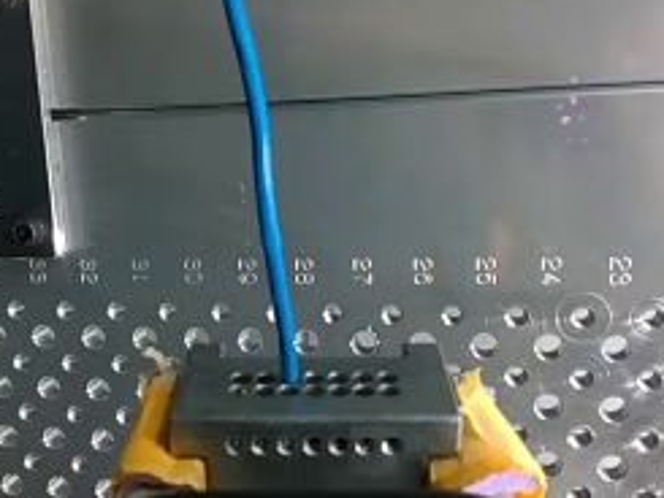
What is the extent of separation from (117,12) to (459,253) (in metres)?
0.138

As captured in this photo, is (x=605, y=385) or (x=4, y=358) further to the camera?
(x=4, y=358)

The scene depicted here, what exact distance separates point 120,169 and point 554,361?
160 millimetres

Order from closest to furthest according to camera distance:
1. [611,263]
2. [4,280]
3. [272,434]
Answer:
[272,434] < [611,263] < [4,280]

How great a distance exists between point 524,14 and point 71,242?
17.0 cm

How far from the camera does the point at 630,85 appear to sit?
0.250 m

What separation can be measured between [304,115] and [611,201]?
9.9 centimetres

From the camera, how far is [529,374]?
26.7 centimetres

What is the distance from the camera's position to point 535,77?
253 mm

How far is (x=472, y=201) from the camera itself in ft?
0.859

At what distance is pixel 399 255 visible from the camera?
269 mm

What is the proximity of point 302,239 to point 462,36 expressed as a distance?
3.20 inches

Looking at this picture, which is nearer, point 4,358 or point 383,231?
point 383,231

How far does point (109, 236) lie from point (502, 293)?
137 mm

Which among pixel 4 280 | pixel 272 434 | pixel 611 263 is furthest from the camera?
pixel 4 280

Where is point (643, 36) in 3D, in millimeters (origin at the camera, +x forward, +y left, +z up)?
(246, -90, 62)

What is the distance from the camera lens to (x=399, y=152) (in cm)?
26.4

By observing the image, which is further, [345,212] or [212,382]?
[345,212]

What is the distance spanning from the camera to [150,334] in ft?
0.953

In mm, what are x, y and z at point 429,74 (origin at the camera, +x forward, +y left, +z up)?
(258, -30, 54)

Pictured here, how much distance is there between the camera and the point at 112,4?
274 mm

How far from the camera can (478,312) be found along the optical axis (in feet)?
0.876

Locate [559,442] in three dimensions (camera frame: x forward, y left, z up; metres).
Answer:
(0.269, -0.075, -0.064)
